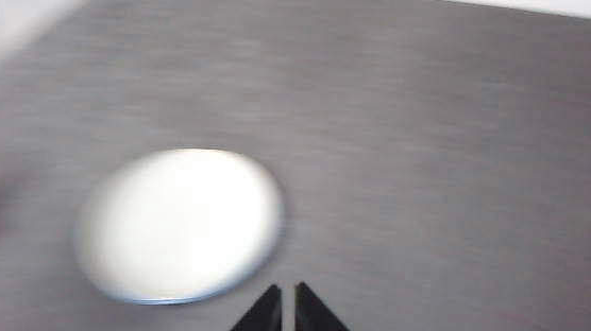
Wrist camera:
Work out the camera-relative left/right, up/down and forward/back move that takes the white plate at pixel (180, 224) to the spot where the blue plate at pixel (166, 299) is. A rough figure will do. left 0.00 m, down 0.07 m and back 0.06 m
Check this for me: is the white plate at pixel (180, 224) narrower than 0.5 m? yep
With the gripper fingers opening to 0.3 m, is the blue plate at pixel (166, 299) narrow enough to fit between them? yep
